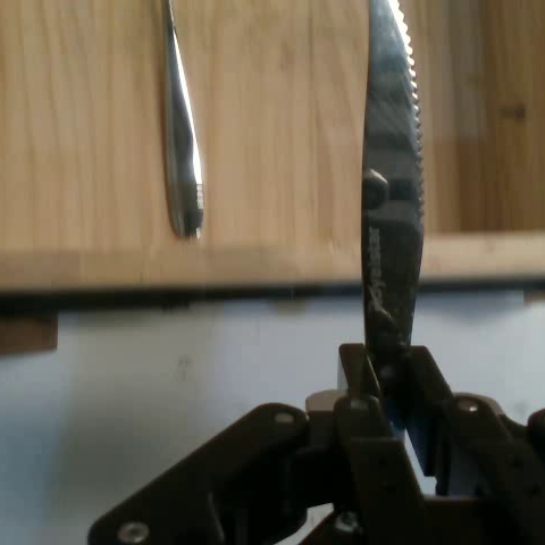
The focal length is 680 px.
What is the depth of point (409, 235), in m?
0.168
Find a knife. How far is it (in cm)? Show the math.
Pixel: (392, 229)
Opposite edges: (362, 183), (421, 183)
Apparent size = 421 - 362 = 59 px
Real size ≈ 1.4 cm
Depth = focal length · real size / apparent size = 680 · 1.4 / 59 = 16.1 cm
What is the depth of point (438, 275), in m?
0.297
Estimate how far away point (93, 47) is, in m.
0.390
